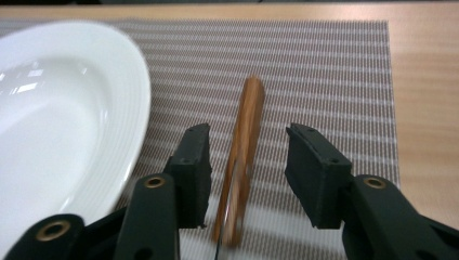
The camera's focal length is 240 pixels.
What's the physical length of the wooden-handled utensil seen at [244, 157]? Spell it out.
one hundred millimetres
Before I do anything, I need to know how wide the wooden-handled utensil seen at [244, 157] is. Spell it out.
fourteen millimetres
Tell me how far into the scene the plate seen at [65, 108] sits, measured from the camera. Spell it out.
one hundred seventy-seven millimetres
How far off is the wooden-handled utensil seen at [244, 157] from whoever took this picture? Spell it out.
one hundred twenty-seven millimetres
I want to know how far the mat seen at [325, 69] is from the camera. Spell it out.
one hundred fifty-nine millimetres
